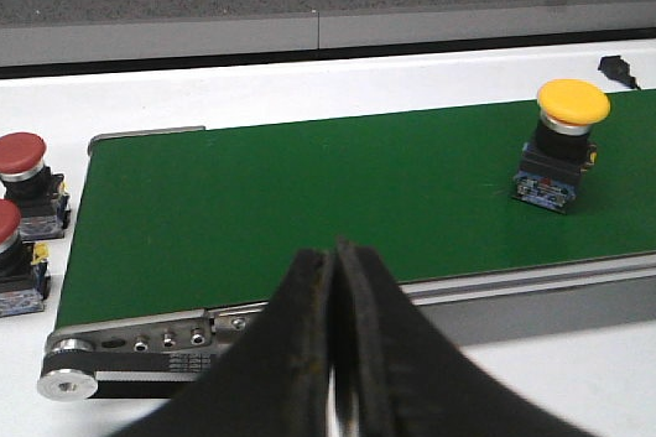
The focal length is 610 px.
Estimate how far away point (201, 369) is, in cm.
30.9
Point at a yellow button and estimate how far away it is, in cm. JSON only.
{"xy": [569, 100], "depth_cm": 34.1}
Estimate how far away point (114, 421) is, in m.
0.341
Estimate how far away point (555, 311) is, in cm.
39.8
